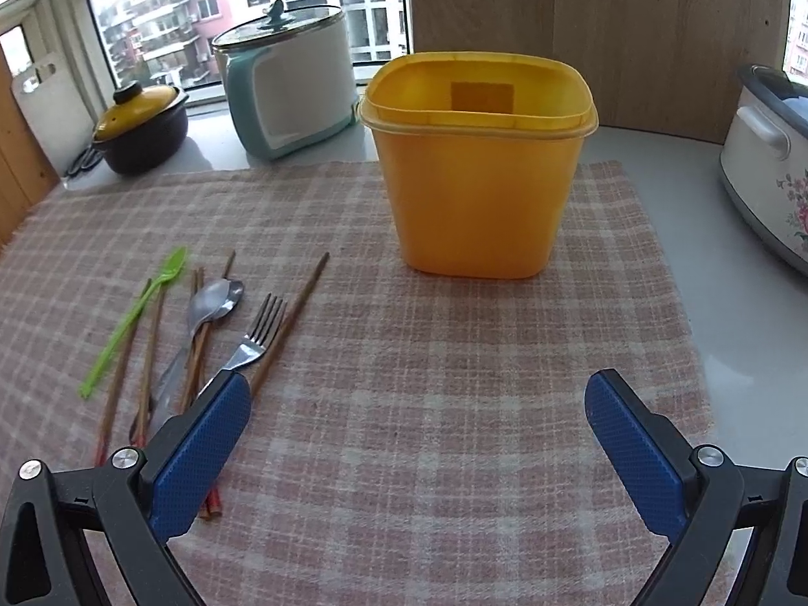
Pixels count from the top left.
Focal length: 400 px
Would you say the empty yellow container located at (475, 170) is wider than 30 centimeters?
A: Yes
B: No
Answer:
B
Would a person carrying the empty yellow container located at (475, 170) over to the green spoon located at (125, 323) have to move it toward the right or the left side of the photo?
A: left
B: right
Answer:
A
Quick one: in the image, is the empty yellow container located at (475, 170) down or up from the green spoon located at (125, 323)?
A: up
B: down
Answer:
A
